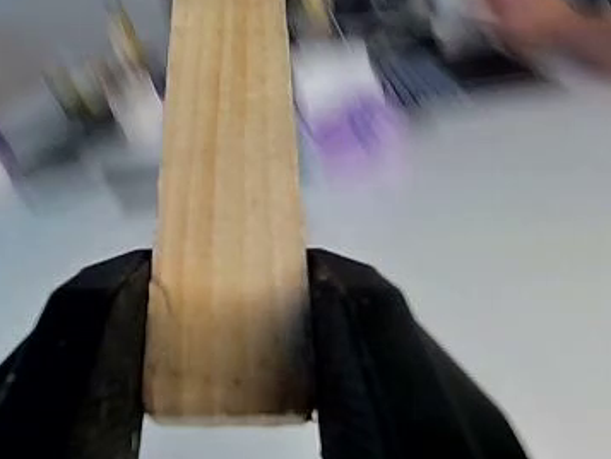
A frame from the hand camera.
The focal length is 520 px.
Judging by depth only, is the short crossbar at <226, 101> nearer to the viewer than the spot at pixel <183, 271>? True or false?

False

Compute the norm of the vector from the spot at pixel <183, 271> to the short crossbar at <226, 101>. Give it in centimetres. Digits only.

4.2

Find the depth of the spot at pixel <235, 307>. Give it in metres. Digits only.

0.088

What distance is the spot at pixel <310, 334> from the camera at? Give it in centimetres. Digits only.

8.7

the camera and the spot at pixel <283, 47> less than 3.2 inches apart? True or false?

False

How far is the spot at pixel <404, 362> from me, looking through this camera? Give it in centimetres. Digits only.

6.5

